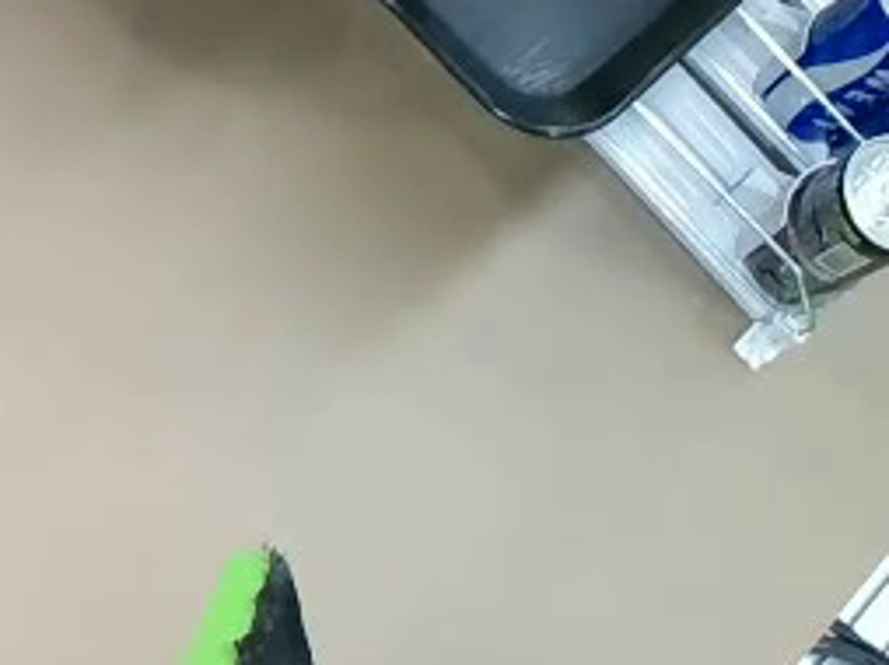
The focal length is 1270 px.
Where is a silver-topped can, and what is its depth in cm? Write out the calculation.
Pixel: (869, 211)
Opposite edges: (824, 166), (867, 270)
Apparent span = sqrt((867 - 824)**2 + (270 - 166)**2) = 113 px
Physical span ~ 4.8 cm
Depth = focal length * physical span / apparent span = 1270 * 4.8 / 113 = 53.9 cm
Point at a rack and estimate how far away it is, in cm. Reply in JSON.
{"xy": [698, 145], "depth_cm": 64.0}
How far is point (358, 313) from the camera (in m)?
0.582
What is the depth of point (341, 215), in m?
0.592
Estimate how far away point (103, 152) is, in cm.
57.2
